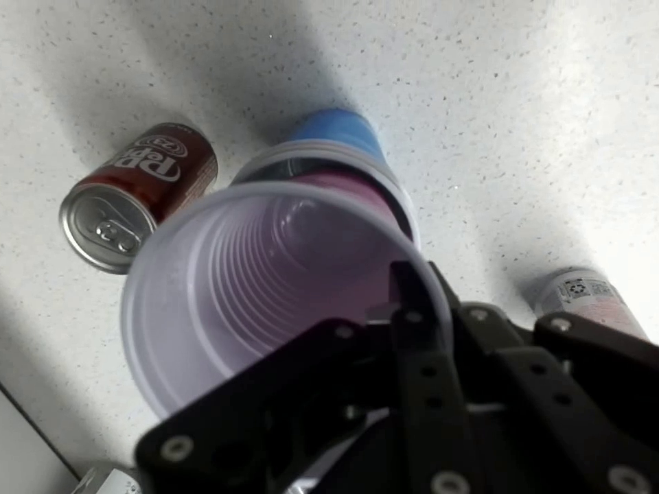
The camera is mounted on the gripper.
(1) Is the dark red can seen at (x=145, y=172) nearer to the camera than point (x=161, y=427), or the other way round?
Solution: point (x=161, y=427)
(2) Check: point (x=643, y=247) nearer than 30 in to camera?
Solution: yes
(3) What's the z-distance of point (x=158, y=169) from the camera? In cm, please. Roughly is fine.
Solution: 28 cm
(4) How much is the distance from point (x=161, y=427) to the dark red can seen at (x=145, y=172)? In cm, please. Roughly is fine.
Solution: 21 cm
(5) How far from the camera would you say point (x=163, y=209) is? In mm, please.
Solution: 267 mm
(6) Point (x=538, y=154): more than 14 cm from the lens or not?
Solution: yes
